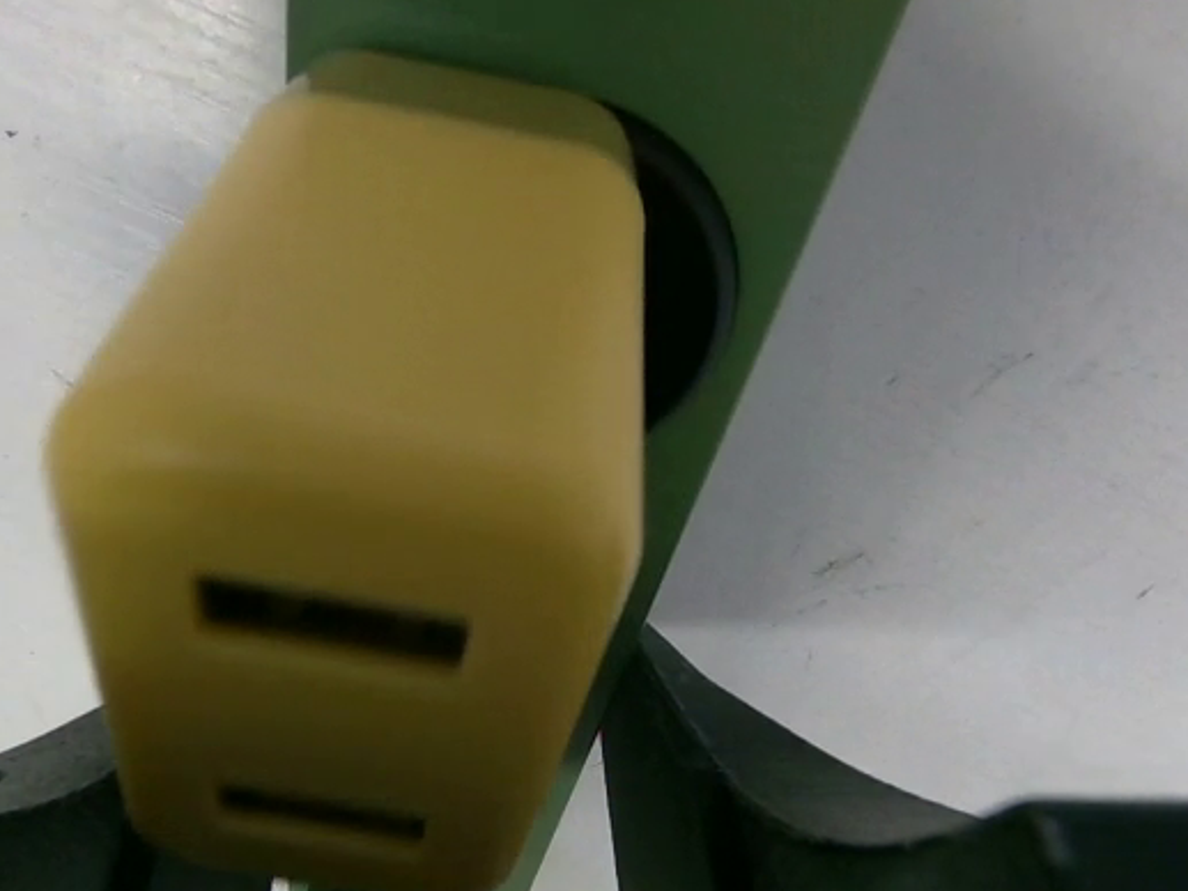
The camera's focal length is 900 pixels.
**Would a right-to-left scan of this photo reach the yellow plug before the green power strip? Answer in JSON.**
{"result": "no"}

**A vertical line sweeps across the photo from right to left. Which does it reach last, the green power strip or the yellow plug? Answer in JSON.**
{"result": "the yellow plug"}

